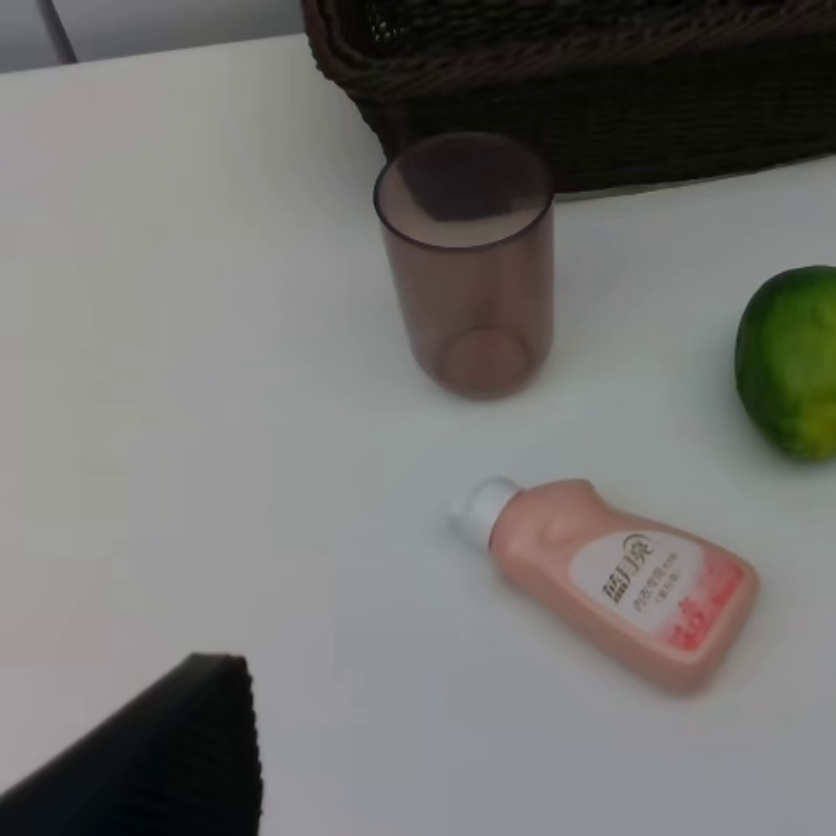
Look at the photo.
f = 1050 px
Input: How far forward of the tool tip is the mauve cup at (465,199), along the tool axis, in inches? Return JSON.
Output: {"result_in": 13.1}
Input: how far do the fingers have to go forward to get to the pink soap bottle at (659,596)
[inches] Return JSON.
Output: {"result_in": 8.5}
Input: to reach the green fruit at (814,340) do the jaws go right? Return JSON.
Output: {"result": true}
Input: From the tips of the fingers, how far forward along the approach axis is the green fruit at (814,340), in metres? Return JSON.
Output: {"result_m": 0.288}
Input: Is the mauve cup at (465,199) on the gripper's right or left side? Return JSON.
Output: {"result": "left"}
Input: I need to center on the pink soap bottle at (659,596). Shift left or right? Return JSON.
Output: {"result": "right"}
